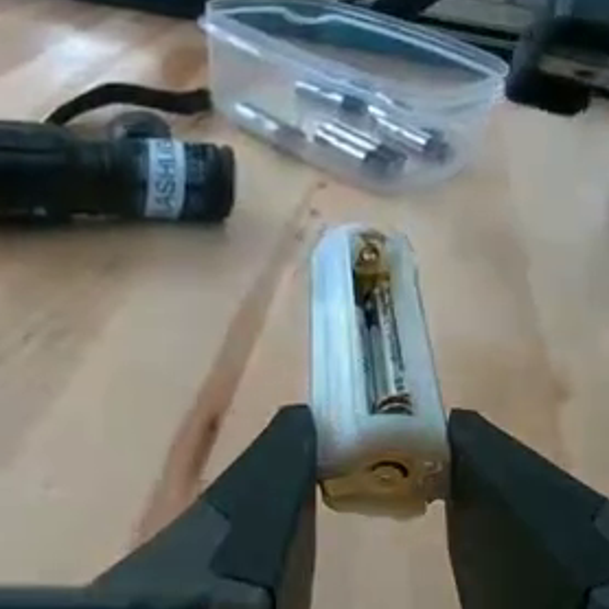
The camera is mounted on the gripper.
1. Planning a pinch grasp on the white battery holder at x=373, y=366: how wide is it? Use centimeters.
1.8 cm
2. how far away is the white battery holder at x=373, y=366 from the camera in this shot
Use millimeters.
105 mm
